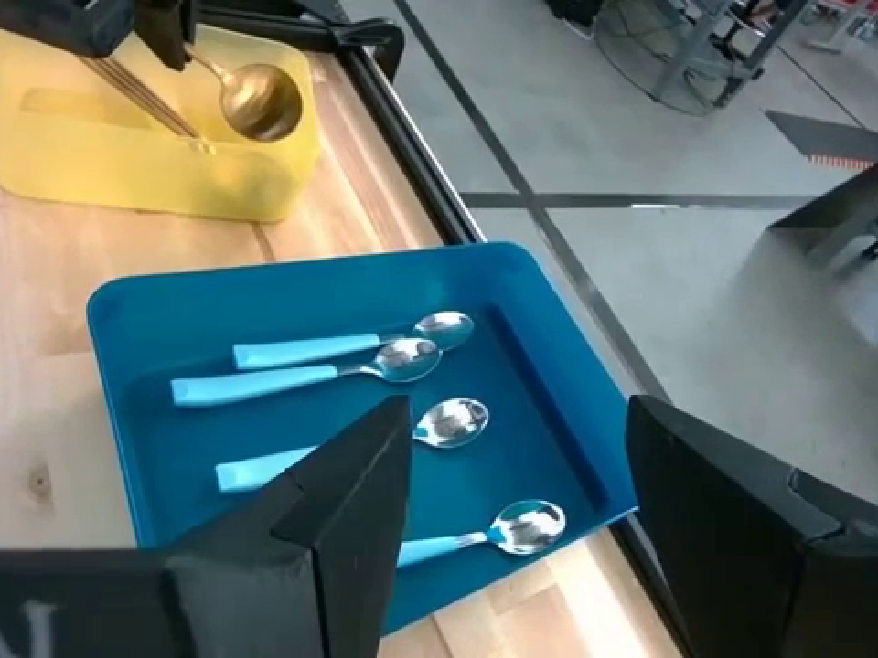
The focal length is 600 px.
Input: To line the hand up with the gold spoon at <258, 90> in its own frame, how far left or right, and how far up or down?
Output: The in-plane displacement from the gripper axis to the gold spoon at <258, 90> amounts to 16.3 cm to the left and 6.2 cm up.
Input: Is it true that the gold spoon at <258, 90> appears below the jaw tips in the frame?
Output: No.
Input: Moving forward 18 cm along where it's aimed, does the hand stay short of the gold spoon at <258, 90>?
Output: yes
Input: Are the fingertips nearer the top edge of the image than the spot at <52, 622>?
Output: Yes.
